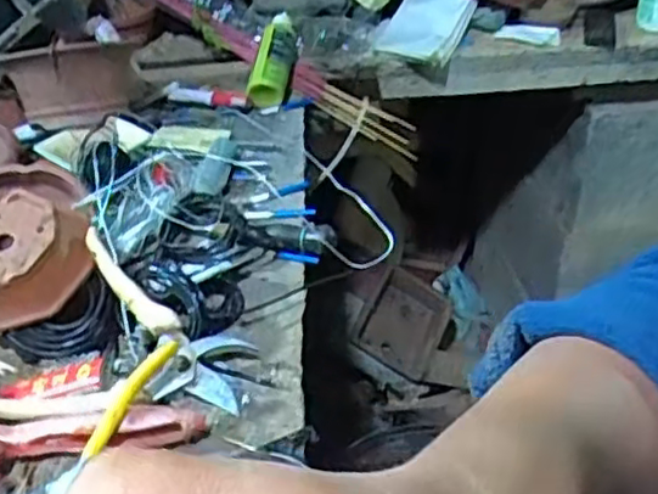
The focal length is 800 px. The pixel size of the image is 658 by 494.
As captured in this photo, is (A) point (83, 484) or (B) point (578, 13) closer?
(A) point (83, 484)

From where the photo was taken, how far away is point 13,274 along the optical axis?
52.0 cm

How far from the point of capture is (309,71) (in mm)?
860

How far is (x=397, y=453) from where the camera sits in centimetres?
95.8

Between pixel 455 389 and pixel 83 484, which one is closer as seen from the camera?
pixel 83 484

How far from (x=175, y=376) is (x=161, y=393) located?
14mm

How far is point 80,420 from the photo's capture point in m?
0.475

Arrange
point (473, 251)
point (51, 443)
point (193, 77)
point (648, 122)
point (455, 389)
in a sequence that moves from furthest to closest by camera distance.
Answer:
point (473, 251) > point (455, 389) > point (648, 122) > point (193, 77) > point (51, 443)

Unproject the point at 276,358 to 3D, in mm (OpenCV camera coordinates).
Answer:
(-35, 75, 542)

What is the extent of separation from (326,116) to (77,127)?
274 mm

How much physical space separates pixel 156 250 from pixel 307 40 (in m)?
0.369

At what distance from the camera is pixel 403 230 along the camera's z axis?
164.9 cm

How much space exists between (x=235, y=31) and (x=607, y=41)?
0.426 meters

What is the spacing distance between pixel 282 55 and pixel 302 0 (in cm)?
8.1

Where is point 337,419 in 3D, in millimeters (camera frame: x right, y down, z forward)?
(10, 212, 992)

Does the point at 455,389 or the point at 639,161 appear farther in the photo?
the point at 455,389

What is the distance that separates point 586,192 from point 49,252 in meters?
0.758

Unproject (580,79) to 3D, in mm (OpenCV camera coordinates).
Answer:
(295, -197, 958)

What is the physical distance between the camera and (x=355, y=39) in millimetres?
838

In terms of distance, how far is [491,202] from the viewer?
1.600 meters

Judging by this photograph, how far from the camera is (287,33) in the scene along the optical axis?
868 millimetres

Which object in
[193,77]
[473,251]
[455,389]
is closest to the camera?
[193,77]

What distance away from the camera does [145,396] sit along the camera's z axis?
498mm
